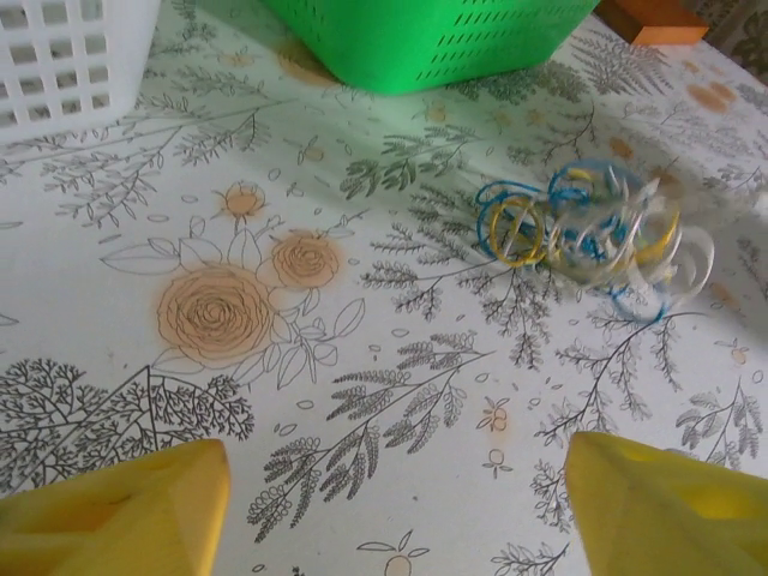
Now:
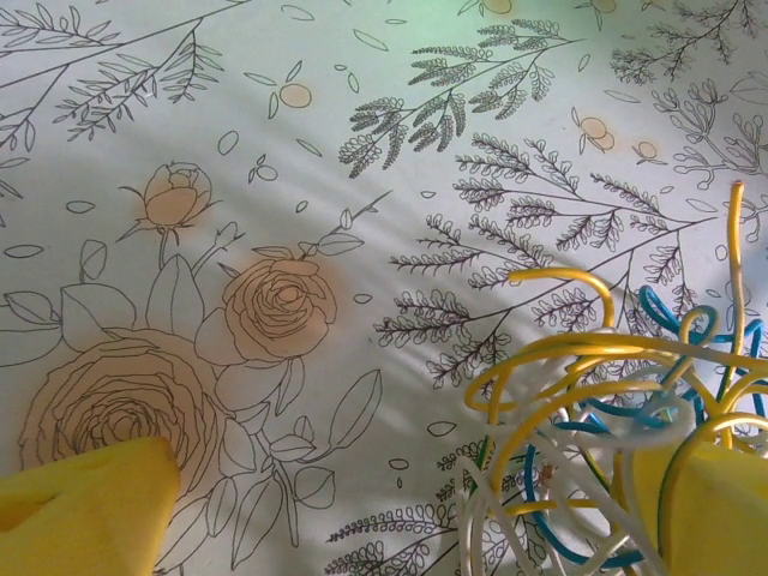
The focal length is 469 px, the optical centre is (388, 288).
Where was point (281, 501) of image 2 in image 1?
[306, 358]
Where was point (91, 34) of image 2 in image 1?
[194, 111]
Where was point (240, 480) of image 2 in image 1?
[282, 345]
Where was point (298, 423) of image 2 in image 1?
[315, 320]
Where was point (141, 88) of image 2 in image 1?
[223, 141]
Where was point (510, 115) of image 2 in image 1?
[443, 175]
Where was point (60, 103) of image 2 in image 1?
[177, 145]
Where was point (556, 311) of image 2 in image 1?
[470, 280]
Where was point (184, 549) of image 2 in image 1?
[250, 376]
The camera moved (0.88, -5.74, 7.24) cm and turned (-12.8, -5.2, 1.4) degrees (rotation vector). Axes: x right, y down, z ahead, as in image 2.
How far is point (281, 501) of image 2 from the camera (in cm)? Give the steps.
Same point in image 1: (306, 358)
Lens distortion: small
With the camera's turn undone = (306, 358) rotated by (12.8, 5.2, -1.4) degrees = (350, 254)
Disparity in y = 254 - 501 = -247 px
Pixels from centre = 254 - 288 = -34 px
Depth = (focal length × move down - pixels from centre × move ahead) / disparity = (469 × (-5.74) - (-34) × 7.24) / (-247) = (-2692.06 - (-246.16)) / (-247) = -2445.9 / (-247) = 9.9 cm
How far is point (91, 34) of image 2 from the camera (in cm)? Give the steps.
Same point in image 1: (194, 111)
Lens distortion: small
With the camera's turn undone = (194, 111) rotated by (12.8, 5.2, -1.4) degrees = (217, -8)
Disparity in x = 217 - 91 = 126 px
Pixels from centre = 217 - 388 = -171 px
Depth = (focal length × move right - pixels from centre × move ahead) / disparity = (469 × 0.88 - (-171) × 7.24) / 126 = (412.72 - (-1238.04)) / 126 = 1650.76 / 126 = 13.1 cm
